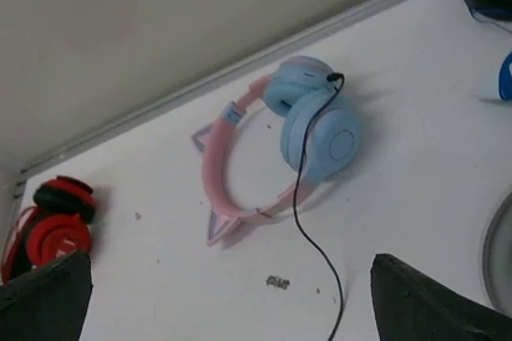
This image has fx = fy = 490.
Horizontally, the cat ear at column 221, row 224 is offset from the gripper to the left.
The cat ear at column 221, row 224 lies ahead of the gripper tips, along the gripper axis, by 26.4 cm.
